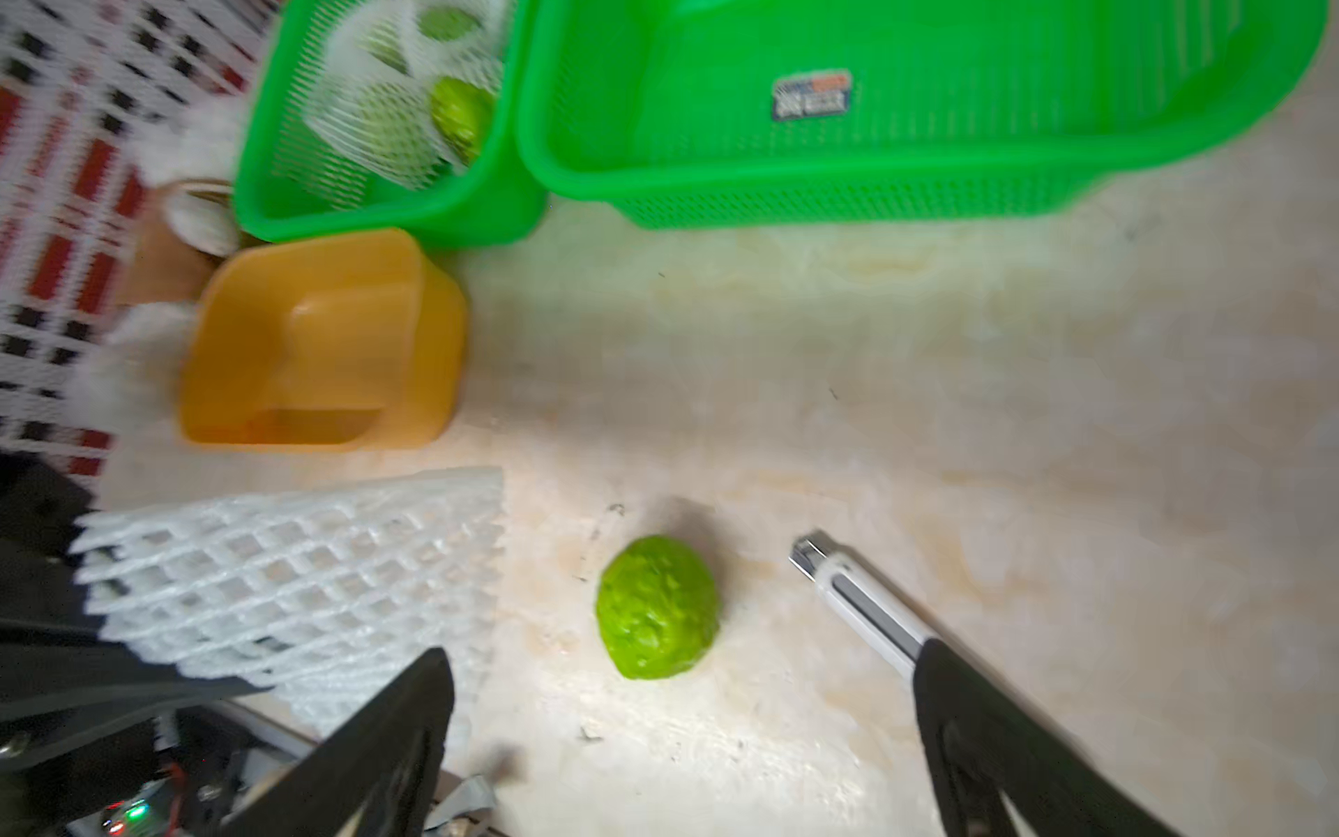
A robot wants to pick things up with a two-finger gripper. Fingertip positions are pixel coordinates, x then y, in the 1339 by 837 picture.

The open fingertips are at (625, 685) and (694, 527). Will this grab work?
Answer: Yes

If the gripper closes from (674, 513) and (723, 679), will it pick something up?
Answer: No

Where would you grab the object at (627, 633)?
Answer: [[635, 520], [690, 694]]

